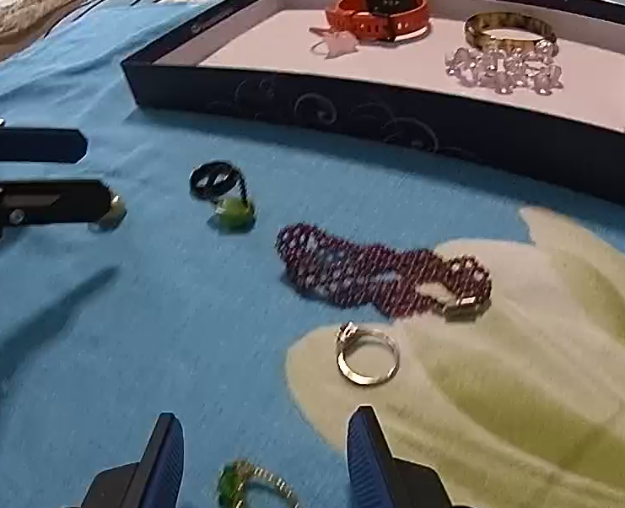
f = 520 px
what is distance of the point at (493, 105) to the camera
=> It's roughly 0.191 metres from the lens.
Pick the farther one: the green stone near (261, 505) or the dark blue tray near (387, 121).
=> The dark blue tray is further away.
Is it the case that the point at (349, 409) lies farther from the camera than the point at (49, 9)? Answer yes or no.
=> No
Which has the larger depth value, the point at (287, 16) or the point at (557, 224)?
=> The point at (287, 16).
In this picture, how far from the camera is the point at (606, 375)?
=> About 0.134 metres.
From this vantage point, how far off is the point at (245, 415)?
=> Approximately 0.145 metres.
